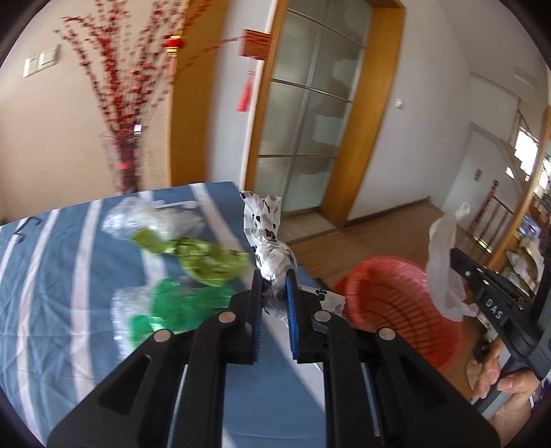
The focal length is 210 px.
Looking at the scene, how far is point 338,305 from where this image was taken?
115 mm

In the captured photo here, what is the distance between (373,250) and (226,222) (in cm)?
162.5

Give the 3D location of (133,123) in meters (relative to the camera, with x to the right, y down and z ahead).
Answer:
(-0.328, -0.239, 0.373)

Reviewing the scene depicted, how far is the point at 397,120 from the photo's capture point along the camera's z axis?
138.9cm

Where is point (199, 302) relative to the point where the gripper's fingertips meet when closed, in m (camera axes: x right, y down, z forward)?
(-0.083, 0.051, 0.086)

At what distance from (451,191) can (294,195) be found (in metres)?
4.413

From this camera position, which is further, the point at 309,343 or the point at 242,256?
the point at 242,256

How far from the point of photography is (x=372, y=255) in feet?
5.354

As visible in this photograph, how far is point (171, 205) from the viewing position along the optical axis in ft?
1.343

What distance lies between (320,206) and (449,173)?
3659 mm

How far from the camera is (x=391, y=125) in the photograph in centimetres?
139.7

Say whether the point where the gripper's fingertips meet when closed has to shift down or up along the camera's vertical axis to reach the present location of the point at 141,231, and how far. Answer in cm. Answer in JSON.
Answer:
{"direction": "up", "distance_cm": 2.5}

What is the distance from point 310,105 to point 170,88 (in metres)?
0.981

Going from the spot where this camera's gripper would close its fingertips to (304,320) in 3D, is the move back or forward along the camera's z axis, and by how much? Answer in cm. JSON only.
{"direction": "back", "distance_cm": 5.3}

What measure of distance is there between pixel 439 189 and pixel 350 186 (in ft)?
10.522

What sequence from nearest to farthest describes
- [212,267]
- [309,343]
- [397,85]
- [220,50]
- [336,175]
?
[309,343] < [212,267] < [220,50] < [397,85] < [336,175]

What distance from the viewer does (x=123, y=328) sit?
179 mm

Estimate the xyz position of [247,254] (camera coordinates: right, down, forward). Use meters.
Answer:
(-0.041, 0.044, 0.316)

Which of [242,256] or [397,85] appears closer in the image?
[242,256]

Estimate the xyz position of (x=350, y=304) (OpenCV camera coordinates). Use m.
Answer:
(0.120, 0.123, 0.302)

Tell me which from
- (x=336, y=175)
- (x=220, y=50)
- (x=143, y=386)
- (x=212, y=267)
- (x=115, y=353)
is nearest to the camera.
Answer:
(x=143, y=386)

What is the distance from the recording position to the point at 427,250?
74.14 inches

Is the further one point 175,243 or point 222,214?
point 222,214

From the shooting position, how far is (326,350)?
0.064 metres

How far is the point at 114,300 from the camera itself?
0.209m

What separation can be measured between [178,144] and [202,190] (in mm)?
409

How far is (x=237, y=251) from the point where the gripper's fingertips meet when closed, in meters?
0.199
